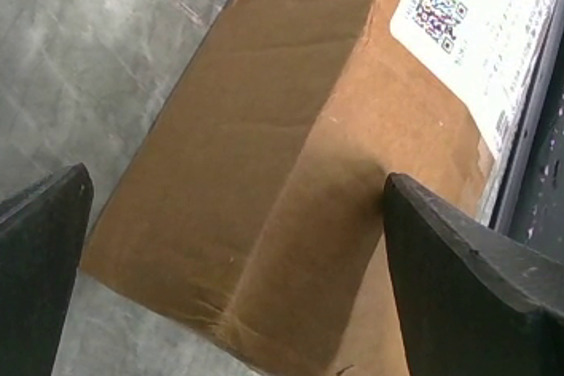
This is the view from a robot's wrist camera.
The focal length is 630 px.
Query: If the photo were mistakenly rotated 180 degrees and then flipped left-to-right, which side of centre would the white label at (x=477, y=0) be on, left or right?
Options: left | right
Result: right
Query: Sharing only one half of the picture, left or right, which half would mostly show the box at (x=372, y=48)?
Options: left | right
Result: right
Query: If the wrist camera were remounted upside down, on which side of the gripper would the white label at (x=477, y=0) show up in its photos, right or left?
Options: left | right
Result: left
